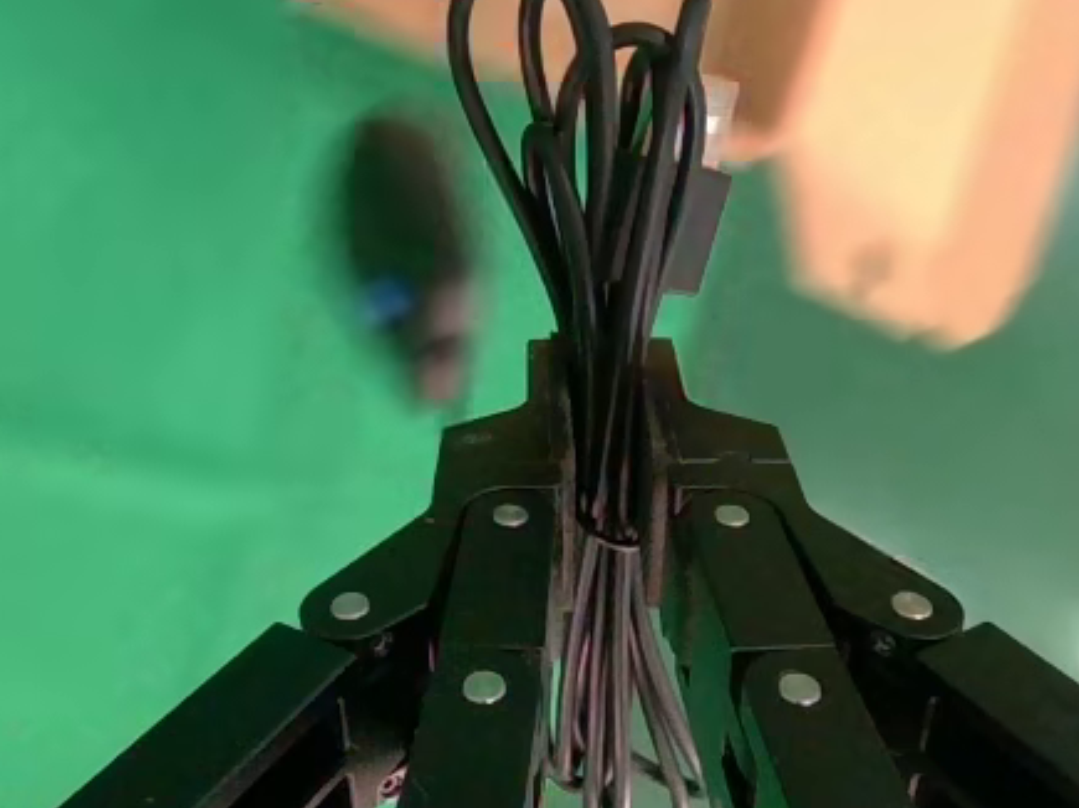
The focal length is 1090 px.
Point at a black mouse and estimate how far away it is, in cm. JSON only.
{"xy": [405, 221], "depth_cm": 39.2}
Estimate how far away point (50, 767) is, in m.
0.376
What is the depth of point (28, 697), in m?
0.369
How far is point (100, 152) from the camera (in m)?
0.345
